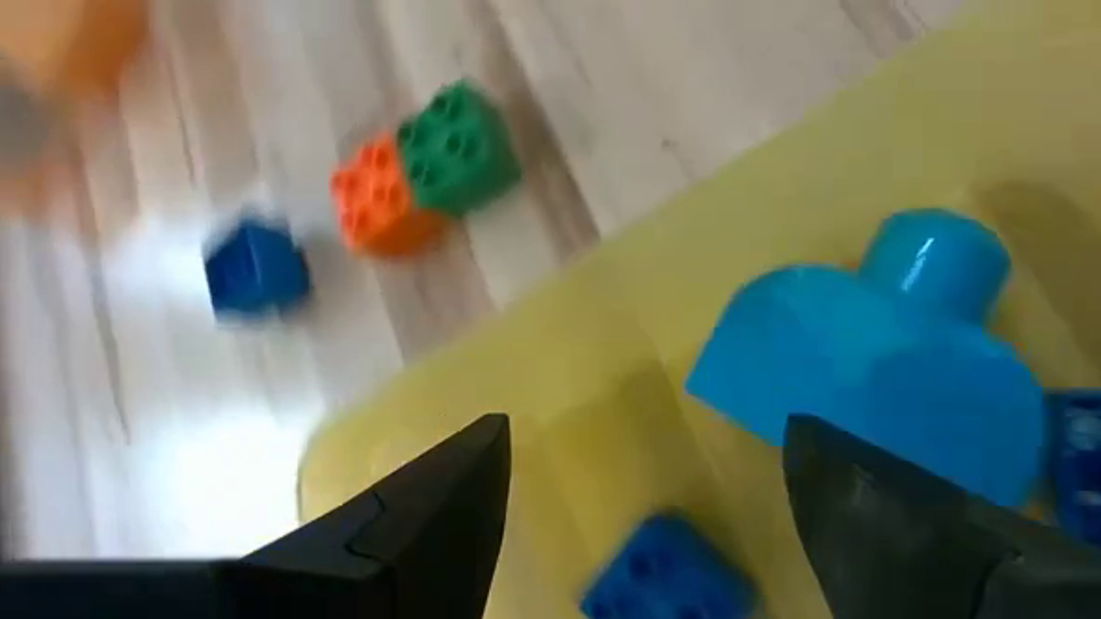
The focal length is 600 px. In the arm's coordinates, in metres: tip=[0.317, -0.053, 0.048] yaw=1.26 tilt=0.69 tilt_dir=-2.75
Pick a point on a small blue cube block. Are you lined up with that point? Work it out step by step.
Small blue cube block: pixel (257, 276)
Going straight down, the gripper lands at: (743, 441)
Gap right in the image ≈ -0.180 m
Gap up in the image ≈ 0.063 m
Image right, in the arm's axes = (cos(yaw), sin(yaw)) = (cos(1.26), sin(1.26)) = (0.306, 0.952)
Image up, in the arm's axes = (-sin(yaw), cos(yaw)) = (-0.952, 0.306)
Move = gap right × image right + gap up × image up = -0.180 × (0.306, 0.952) + 0.063 × (-0.952, 0.306) = (-0.115, -0.152) m
New position = tip + move = (0.317, -0.053) + (-0.115, -0.152) = (0.202, -0.205) m
Distance to move = √((-0.115)² + (-0.152)²) = 0.191 m
Lined up (within 0.02 m)? 0.191 ≥ 0.02, so no
